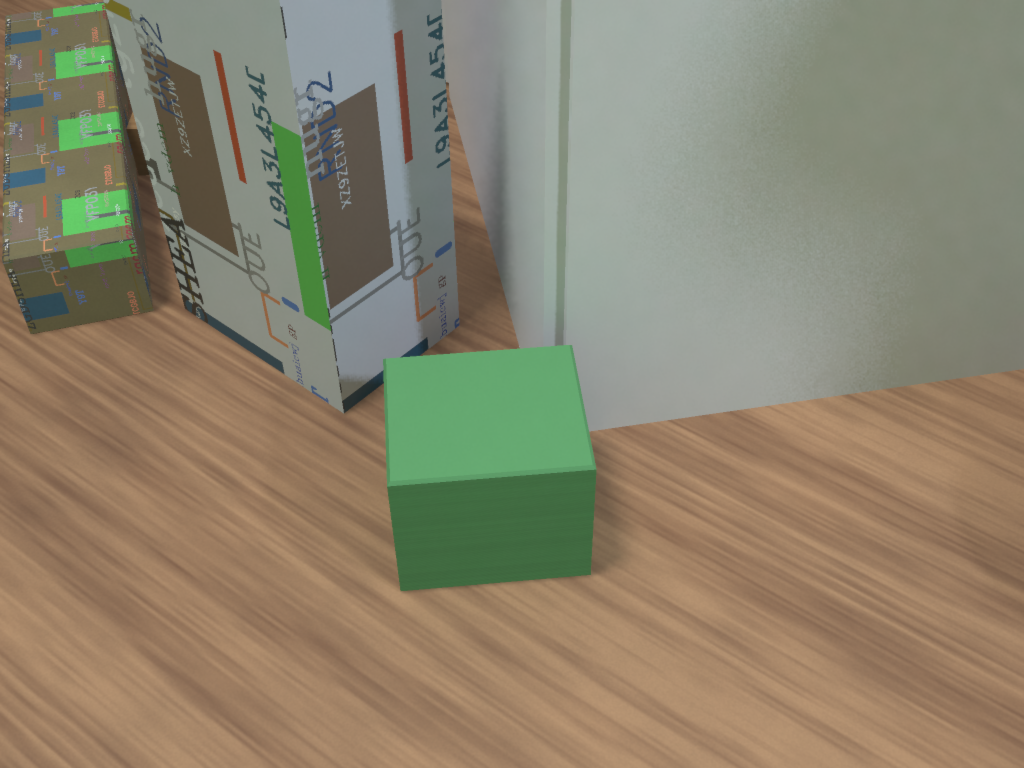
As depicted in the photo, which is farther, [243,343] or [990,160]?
[243,343]

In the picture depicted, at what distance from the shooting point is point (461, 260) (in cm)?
48.8

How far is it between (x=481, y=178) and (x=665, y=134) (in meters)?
0.166

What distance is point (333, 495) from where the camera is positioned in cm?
40.1

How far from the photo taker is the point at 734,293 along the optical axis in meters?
0.387

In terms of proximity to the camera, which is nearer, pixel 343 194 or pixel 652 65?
pixel 652 65

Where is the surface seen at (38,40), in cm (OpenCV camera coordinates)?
(-21.3, -15.4, 54.6)

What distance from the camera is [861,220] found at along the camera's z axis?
14.80 inches

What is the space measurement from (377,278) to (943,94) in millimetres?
185

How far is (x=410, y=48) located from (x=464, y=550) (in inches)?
5.97

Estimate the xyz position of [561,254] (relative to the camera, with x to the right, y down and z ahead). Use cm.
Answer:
(1.5, -3.9, 36.8)

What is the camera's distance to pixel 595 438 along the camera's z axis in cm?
41.8

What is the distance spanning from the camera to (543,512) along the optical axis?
1.155ft

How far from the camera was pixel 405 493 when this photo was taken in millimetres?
340

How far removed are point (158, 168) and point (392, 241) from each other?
0.087 meters

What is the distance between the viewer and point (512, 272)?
442mm

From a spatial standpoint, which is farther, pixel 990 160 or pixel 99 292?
pixel 99 292
